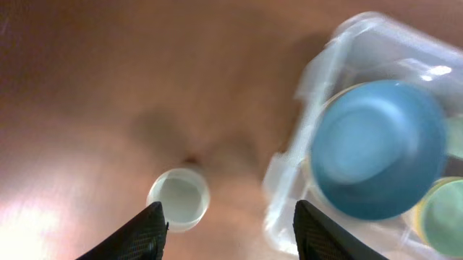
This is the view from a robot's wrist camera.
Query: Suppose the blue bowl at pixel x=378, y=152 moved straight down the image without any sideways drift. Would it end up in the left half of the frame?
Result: no
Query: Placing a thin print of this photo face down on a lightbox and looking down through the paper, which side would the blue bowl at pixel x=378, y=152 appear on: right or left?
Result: left
